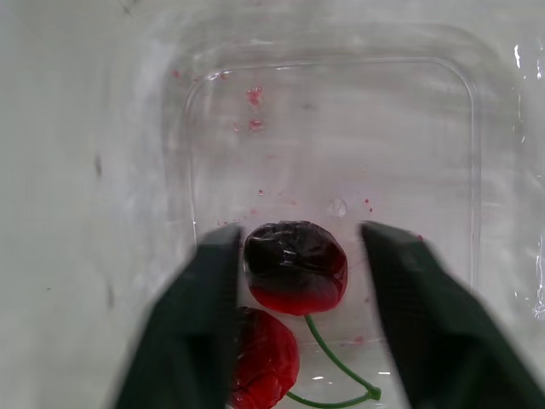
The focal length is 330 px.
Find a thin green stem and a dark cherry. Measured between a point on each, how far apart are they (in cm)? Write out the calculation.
Thin green stem: pixel (312, 328), depth ~ 11.2 cm
Dark cherry: pixel (295, 266), depth ~ 8.9 cm
Gap across the image ~ 2.6 cm
Depth gap = 11.2 - 8.9 = 2.3 cm
Straight-line distance = sqrt(gap across the image**2 + depth gap**2) = sqrt(2.6**2 + 2.3**2) = 3.5 cm
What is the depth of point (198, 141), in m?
0.11
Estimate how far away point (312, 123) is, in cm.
11.1
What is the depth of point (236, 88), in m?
0.11
